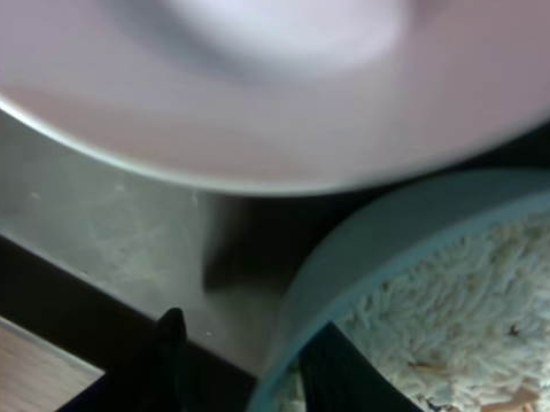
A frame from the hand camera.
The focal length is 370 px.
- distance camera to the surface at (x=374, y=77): 8.5 cm
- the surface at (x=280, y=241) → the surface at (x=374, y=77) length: 4.8 cm
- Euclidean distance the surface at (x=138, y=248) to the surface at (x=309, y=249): 4.9 cm
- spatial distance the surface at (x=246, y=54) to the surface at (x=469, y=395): 10.8 cm
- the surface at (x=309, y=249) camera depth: 10.6 cm
